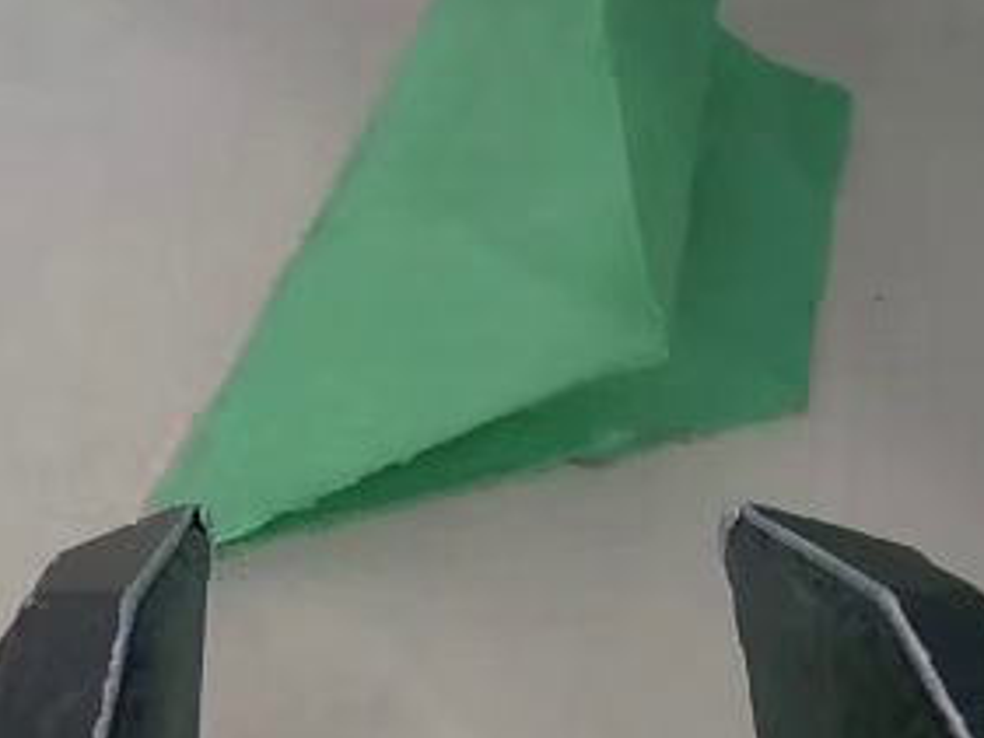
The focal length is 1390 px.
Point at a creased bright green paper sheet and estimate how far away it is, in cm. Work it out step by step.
Location: (558, 260)
Opposite edges: (360, 136), (806, 387)
Apparent size = sqrt((806 - 360)^2 + (387 - 136)^2) = 512 px
Actual size ≈ 7.2 cm
Depth = focal length * actual size / apparent size = 1390 * 7.2 / 512 = 19.5 cm
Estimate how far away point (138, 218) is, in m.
0.176
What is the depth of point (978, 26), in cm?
26.9
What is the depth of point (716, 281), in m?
0.201
